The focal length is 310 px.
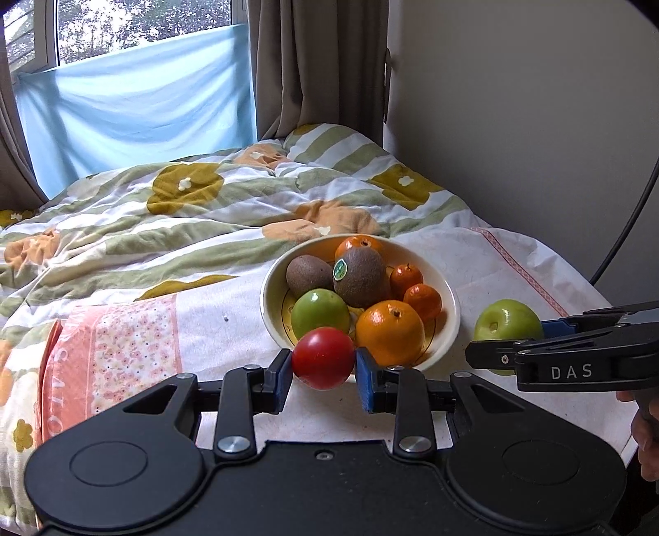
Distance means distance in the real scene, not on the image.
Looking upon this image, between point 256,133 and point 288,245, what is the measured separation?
866 millimetres

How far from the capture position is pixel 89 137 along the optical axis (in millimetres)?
988

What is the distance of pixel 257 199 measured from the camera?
79.9 cm

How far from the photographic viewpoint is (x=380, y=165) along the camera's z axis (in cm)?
101.2

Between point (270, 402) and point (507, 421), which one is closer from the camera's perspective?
point (507, 421)

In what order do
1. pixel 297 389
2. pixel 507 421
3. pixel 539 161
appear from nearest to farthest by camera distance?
pixel 507 421 < pixel 297 389 < pixel 539 161

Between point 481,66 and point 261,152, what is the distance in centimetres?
88.5

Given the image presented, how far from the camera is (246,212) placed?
0.781 metres

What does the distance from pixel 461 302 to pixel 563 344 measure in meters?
0.237

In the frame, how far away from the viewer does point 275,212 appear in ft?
2.590

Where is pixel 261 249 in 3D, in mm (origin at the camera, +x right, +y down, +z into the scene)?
(-140, -81, 669)

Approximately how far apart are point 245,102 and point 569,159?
4.374ft

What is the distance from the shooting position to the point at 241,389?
3.55 inches

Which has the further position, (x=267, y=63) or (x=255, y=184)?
(x=267, y=63)

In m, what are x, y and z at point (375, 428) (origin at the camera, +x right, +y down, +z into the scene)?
(0.043, 0.119, 0.236)

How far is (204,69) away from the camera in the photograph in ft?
3.489

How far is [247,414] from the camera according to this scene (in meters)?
0.076

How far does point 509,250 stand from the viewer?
42.1 cm

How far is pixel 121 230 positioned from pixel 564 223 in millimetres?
1308

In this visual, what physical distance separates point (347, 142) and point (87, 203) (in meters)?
1.005

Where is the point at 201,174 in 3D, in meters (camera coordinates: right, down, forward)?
(-0.380, -0.344, 0.853)

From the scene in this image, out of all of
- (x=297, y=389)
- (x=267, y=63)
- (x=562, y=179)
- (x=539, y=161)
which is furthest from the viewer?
(x=267, y=63)

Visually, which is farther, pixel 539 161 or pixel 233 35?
pixel 233 35
